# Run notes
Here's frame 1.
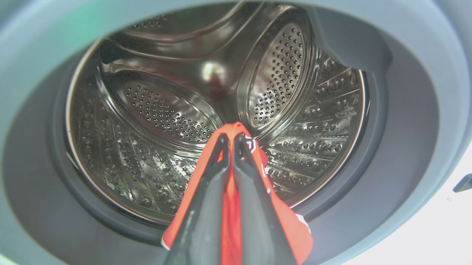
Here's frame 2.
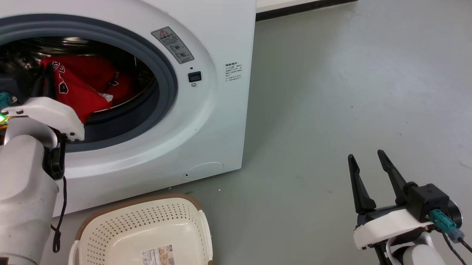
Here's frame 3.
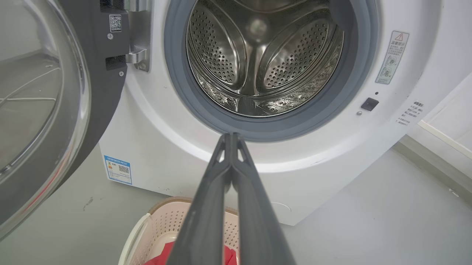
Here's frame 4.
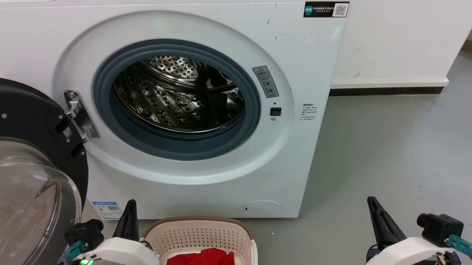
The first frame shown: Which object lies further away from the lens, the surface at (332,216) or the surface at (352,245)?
The surface at (332,216) is deeper.
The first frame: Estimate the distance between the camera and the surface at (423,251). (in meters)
Its depth is about 0.201 meters.
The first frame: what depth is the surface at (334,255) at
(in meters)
That's 0.214 meters.
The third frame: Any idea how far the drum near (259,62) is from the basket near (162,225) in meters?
About 0.604 meters.
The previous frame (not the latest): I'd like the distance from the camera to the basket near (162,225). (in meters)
Depth: 0.447 meters.
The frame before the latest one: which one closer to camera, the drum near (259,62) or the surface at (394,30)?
The surface at (394,30) is the nearer one.
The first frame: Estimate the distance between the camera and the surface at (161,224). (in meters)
Somewhere near 0.255 meters.
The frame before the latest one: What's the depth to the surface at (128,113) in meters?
Roughly 0.369 meters from the viewpoint.
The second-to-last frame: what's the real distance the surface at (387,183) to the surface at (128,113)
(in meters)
Somewhere around 1.284 meters.
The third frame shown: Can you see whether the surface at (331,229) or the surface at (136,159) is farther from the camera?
Looks like the surface at (331,229).
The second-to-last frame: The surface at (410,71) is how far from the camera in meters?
It's 0.279 meters away.
